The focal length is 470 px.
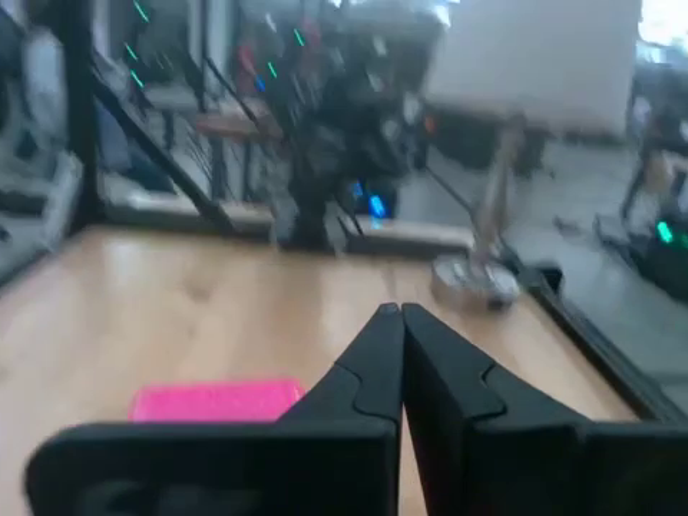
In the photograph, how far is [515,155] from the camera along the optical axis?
2.012 ft

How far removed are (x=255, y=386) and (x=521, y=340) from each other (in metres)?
0.383

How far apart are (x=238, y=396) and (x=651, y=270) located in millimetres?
3712

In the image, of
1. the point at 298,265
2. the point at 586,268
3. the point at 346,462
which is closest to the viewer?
the point at 346,462

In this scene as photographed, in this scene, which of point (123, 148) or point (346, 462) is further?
point (123, 148)

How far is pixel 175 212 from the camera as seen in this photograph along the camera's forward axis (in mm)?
774

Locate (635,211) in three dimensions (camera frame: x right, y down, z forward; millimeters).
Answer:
(2621, -419, 4082)

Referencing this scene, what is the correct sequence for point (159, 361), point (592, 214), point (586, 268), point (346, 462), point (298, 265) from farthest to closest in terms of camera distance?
point (592, 214), point (586, 268), point (298, 265), point (159, 361), point (346, 462)

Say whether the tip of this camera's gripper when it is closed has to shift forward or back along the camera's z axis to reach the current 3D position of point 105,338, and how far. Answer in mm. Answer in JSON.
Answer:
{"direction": "forward", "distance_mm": 373}

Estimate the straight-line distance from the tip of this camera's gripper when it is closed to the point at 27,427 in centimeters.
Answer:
38.0

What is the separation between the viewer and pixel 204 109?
1.979 m

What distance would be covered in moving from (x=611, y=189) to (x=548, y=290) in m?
4.448

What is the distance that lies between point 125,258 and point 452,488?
673mm

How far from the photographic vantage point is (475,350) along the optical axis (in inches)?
3.14

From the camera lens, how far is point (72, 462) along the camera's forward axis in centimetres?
3.6

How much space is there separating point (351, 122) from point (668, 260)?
11.059ft

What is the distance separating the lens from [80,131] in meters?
0.692

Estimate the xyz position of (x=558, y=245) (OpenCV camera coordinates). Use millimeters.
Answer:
(1755, -100, 3754)

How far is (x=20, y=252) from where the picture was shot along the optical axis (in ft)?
2.052

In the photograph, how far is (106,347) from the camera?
470 mm

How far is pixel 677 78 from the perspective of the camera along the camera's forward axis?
351.9cm

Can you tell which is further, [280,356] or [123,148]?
[123,148]

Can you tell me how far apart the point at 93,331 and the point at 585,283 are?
127.25 inches

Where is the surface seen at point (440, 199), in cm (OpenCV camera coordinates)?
(83.4, -49.9, 398.5)

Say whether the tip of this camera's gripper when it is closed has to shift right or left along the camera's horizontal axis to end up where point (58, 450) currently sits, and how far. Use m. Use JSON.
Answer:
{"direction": "left", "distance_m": 0.035}

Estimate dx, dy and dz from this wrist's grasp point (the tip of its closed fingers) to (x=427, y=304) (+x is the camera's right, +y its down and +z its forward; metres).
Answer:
(0.105, 0.047, 0.543)
